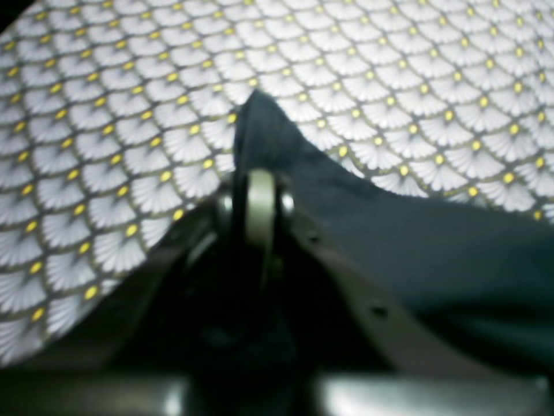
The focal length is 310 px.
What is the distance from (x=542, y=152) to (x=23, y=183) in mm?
334

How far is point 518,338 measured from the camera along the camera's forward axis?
0.501ft

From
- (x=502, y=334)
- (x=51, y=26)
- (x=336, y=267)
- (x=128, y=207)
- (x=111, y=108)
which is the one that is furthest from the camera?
(x=51, y=26)

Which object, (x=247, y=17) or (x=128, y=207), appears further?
(x=247, y=17)

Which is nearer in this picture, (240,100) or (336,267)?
(336,267)

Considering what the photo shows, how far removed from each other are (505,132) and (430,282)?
0.129m

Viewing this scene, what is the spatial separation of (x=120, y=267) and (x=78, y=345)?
0.130m

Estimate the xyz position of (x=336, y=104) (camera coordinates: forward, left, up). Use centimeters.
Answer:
(22.8, -4.1, 7.3)

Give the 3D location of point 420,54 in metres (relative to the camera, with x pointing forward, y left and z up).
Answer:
(0.254, -0.109, 0.118)

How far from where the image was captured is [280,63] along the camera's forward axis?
0.246 meters

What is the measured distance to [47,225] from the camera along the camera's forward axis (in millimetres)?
176

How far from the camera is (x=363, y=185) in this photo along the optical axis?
191 mm

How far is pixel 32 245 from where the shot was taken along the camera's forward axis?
0.557 ft

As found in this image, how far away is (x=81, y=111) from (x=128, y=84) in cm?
4.1

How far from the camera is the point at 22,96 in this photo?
218mm

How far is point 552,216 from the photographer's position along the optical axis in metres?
0.194

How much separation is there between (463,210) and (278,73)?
0.513 ft

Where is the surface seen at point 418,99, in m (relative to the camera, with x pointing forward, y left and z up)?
(0.233, -0.099, 0.077)

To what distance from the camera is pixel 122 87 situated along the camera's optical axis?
0.747ft

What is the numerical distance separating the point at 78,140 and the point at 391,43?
9.78 inches

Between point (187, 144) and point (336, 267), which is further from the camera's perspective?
point (187, 144)

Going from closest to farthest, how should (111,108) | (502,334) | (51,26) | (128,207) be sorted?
(502,334) → (128,207) → (111,108) → (51,26)

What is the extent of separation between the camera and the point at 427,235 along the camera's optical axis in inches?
6.91
